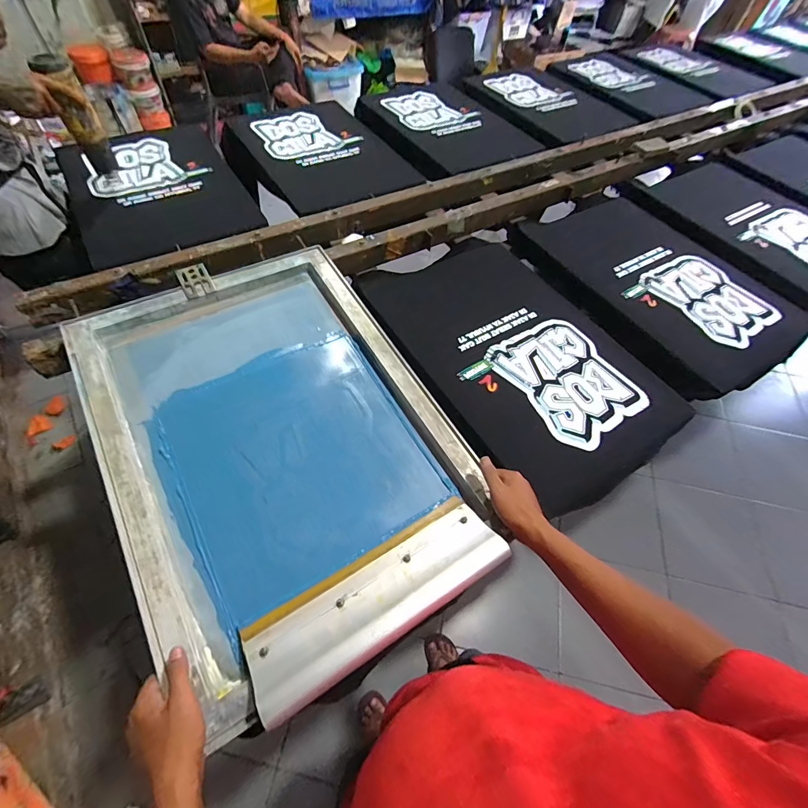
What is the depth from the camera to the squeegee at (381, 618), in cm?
49.5
